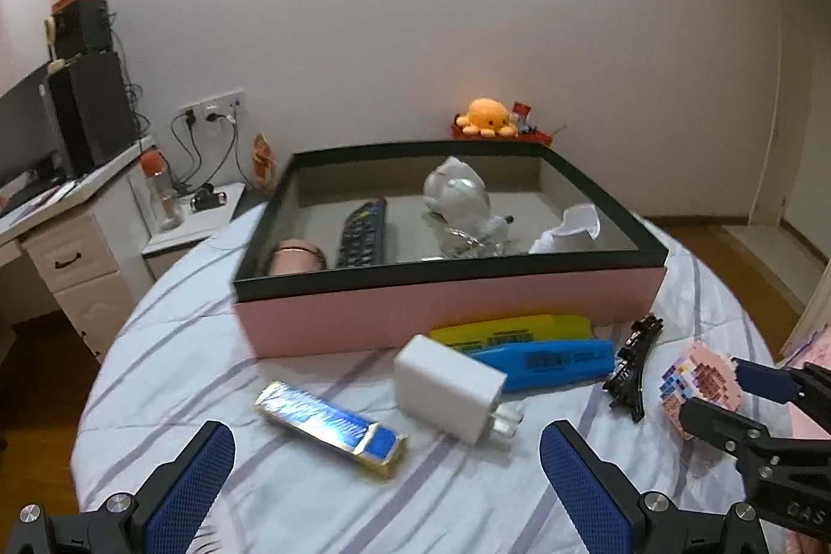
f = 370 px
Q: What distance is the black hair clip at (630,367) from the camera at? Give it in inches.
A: 7.1
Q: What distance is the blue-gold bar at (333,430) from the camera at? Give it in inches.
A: 6.6
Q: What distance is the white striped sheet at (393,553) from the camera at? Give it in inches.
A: 5.2
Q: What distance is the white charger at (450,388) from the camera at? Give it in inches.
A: 6.3
